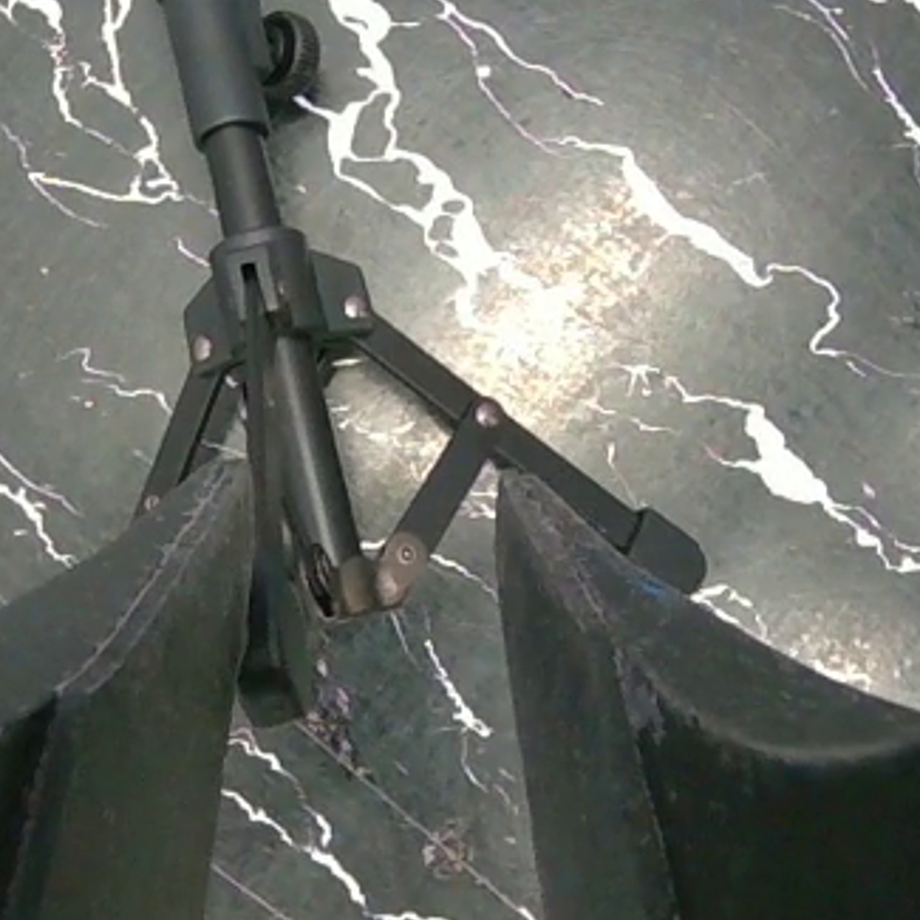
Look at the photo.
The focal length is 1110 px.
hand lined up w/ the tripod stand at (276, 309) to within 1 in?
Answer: no
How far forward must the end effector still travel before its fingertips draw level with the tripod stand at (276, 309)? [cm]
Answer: The tripod stand at (276, 309) is 8.5 cm ahead.
